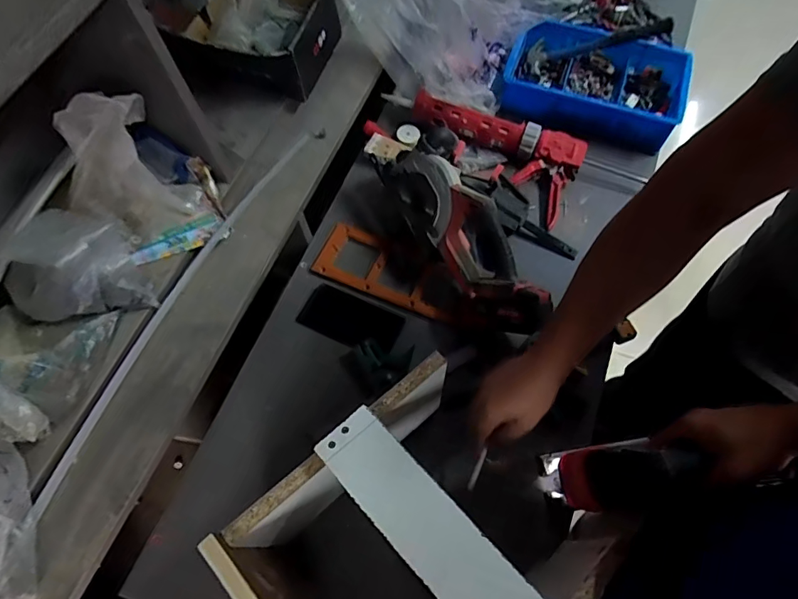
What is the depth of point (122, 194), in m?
0.557
